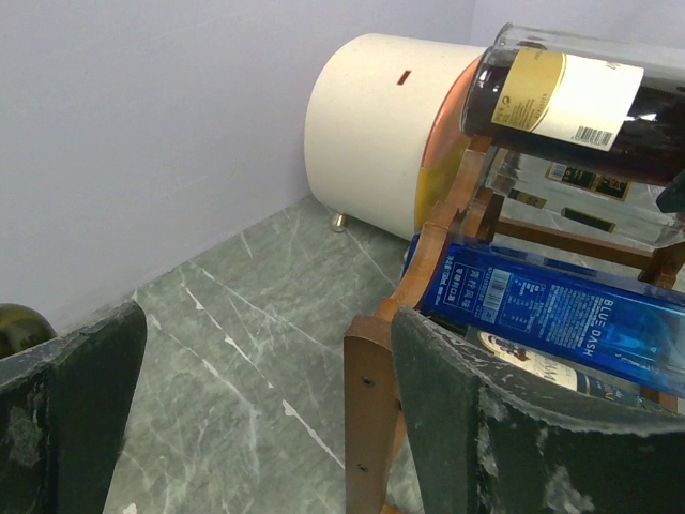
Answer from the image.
Would the white cylinder at (x=389, y=75) have to move left to line up with the gripper? Answer yes or no. yes
The gripper stays where it is. In which sideways direction in the picture should the wine bottle at (x=619, y=120) be moved to line up with it? left
With the white cylinder at (x=389, y=75) as the destination, does the wine bottle at (x=619, y=120) travel closer to the camera or farther from the camera? farther
